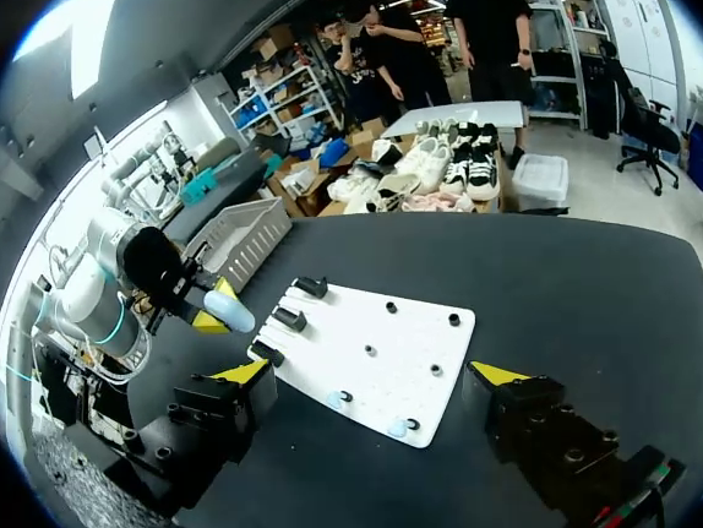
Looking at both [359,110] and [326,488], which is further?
[359,110]

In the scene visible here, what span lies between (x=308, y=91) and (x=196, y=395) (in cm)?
385.8

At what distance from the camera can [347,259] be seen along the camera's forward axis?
43.5 centimetres

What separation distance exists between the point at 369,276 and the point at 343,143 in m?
2.105

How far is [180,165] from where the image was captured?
122.7 centimetres

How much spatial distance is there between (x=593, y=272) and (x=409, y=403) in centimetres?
27.4

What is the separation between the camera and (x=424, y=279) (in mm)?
334

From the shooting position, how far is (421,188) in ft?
2.839

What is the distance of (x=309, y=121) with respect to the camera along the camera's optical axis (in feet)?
11.130

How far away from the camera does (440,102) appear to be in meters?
1.767

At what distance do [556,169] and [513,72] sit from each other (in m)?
0.763

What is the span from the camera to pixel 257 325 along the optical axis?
417 mm

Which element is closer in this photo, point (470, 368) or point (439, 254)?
point (470, 368)

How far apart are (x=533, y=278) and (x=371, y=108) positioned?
211.1 centimetres

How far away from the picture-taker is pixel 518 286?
0.858 feet

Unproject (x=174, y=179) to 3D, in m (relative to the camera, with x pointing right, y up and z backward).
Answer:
(-1.482, 0.703, -1.701)

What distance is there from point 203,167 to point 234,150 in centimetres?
50.9

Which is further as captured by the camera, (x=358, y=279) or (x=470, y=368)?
(x=358, y=279)

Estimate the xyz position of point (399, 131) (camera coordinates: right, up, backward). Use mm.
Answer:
(280, 802, -1397)

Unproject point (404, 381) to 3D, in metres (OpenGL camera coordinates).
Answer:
(0.054, -0.121, -0.243)

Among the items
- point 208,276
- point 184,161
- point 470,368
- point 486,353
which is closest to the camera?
point 470,368

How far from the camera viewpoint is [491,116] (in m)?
1.123

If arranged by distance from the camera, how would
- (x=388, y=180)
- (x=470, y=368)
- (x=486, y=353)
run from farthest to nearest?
(x=388, y=180) > (x=486, y=353) > (x=470, y=368)
